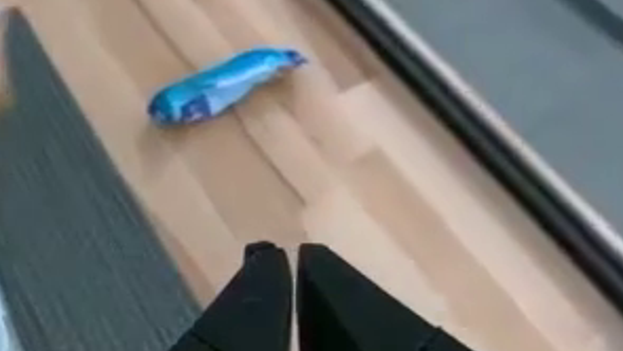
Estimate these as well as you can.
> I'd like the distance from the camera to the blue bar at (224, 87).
about 20.4 inches
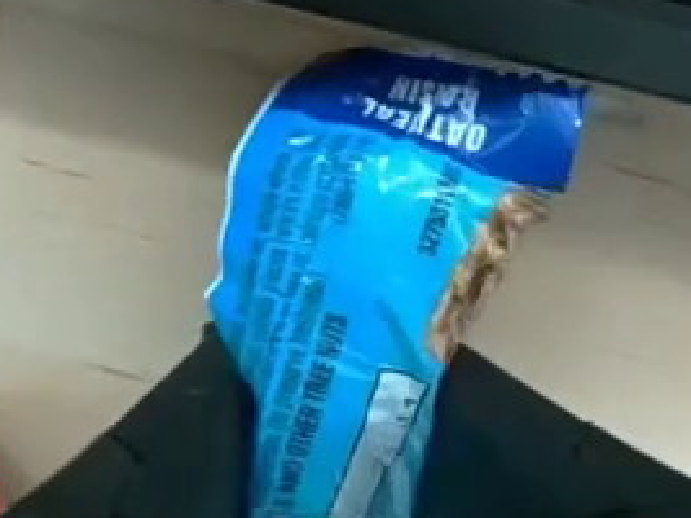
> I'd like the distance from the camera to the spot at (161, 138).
about 3.9 inches
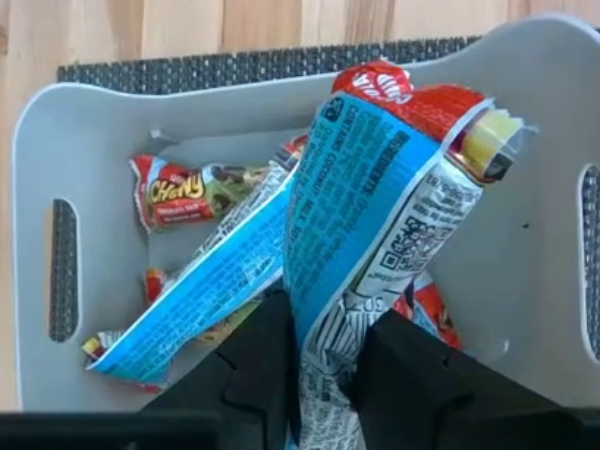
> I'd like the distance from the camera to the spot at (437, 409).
about 2.4 inches
